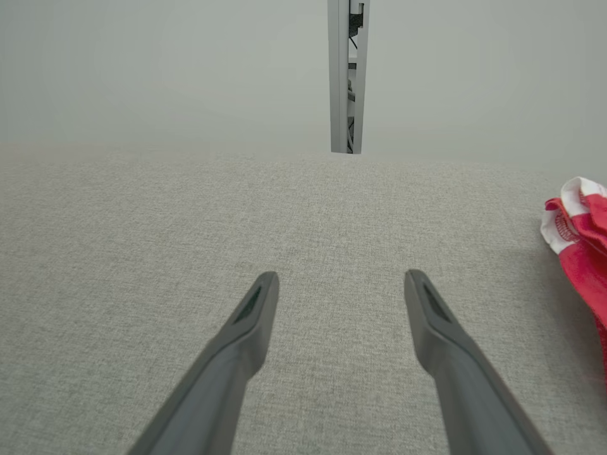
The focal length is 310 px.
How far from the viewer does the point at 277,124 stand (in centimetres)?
68.0

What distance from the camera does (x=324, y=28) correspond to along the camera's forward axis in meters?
0.572

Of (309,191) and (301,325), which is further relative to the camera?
(309,191)

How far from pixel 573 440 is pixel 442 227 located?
158 mm

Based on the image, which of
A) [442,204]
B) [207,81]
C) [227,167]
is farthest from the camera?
[207,81]

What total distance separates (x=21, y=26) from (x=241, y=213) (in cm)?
74.8

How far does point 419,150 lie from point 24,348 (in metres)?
0.656

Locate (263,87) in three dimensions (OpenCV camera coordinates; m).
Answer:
(-0.078, -0.276, 0.648)

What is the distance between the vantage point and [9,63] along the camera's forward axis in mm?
715

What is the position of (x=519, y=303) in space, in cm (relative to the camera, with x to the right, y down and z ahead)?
(13.4, 4.7, 17.7)

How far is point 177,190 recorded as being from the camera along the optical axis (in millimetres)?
322

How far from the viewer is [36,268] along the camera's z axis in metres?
0.241

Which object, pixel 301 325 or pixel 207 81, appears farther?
pixel 207 81

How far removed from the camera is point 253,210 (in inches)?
10.85

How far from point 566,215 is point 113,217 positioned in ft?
1.115

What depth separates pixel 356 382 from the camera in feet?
0.482

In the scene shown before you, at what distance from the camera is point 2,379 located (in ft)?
0.545

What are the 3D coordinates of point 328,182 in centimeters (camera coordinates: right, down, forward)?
(2.5, -4.4, 31.1)

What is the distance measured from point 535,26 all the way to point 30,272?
0.727 metres

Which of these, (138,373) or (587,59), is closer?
(138,373)

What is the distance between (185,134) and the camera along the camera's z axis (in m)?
0.735

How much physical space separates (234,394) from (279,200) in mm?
225

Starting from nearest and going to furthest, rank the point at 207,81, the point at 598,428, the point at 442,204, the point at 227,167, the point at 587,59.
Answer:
the point at 598,428 < the point at 442,204 < the point at 227,167 < the point at 587,59 < the point at 207,81
